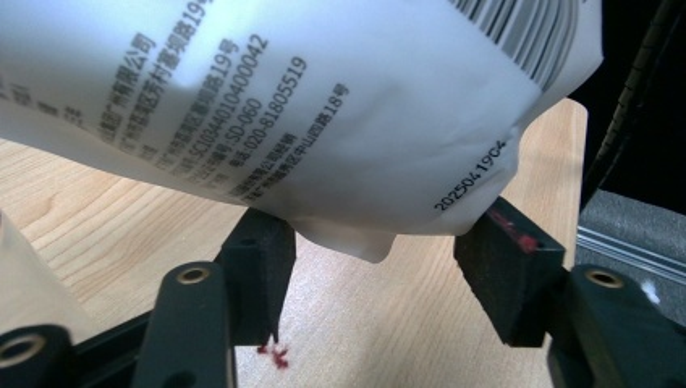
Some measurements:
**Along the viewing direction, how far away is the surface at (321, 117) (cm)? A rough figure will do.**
It's roughly 6 centimeters from the lens.

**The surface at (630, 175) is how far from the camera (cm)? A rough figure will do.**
It's about 100 centimeters away.

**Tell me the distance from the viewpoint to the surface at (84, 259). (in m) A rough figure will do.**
0.17 meters.

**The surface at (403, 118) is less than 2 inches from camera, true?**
no

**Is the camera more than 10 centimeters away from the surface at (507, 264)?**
no

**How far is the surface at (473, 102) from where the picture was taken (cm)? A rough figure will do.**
6 centimeters, roughly.

